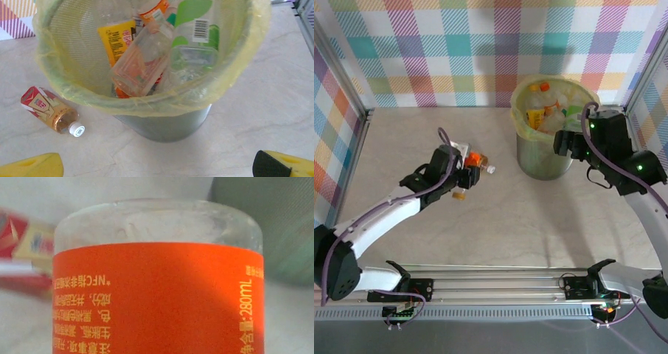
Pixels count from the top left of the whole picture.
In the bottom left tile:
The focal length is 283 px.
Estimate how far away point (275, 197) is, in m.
0.238
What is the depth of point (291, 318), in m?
0.317
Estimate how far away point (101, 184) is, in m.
0.357
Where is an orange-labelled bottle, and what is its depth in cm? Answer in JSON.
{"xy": [160, 338], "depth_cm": 5.5}
